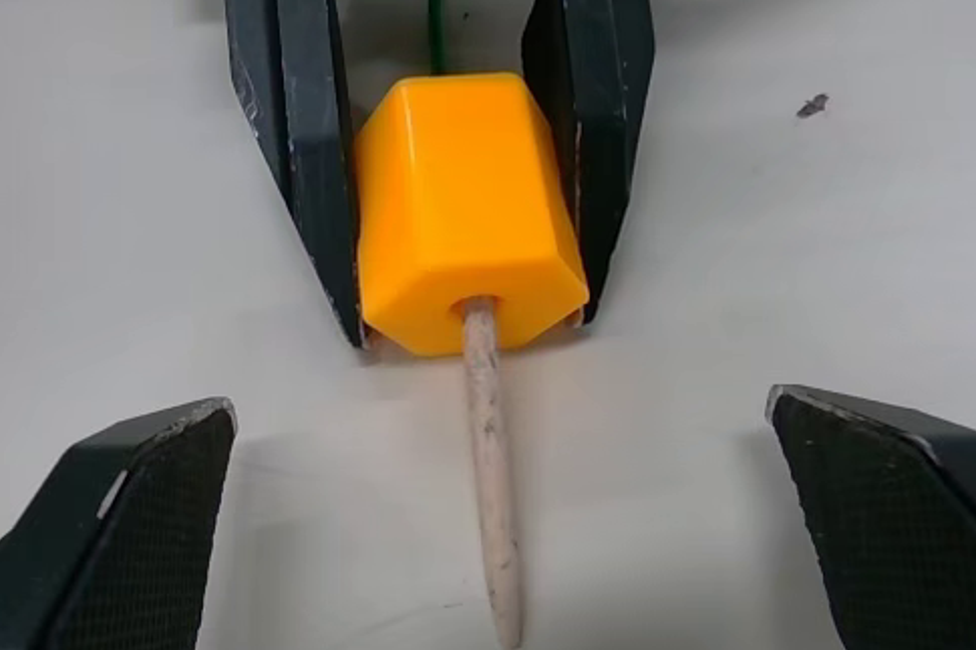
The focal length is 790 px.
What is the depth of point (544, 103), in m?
0.115
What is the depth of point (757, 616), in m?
0.102
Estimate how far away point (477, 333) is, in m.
0.104
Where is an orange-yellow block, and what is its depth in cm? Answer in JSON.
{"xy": [467, 218], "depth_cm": 9.8}
